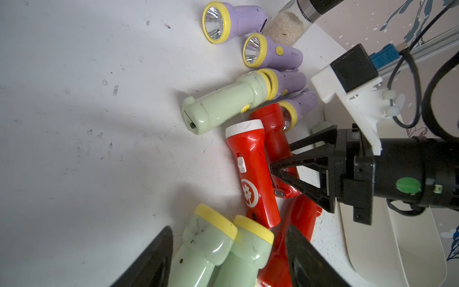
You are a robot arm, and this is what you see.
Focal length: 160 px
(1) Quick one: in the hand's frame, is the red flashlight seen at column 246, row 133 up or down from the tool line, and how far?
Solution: The TCP, moving up or down in the tool frame to center on the red flashlight seen at column 246, row 133, needs to go 1.4 centimeters up.
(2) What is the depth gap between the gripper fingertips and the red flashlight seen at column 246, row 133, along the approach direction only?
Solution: For the fingertips to be even with the red flashlight seen at column 246, row 133, the arm must advance 10.0 centimeters.
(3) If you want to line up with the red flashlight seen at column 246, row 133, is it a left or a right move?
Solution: To center on the red flashlight seen at column 246, row 133, the arm must translate right.
